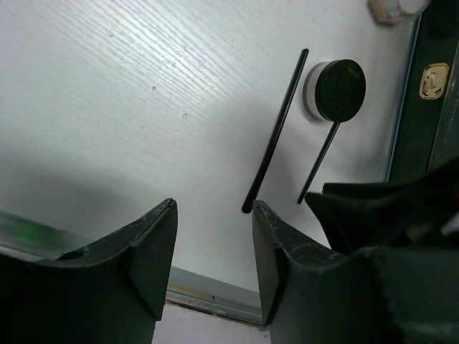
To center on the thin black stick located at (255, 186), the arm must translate right.
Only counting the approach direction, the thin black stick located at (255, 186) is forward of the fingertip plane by 3.8 inches.
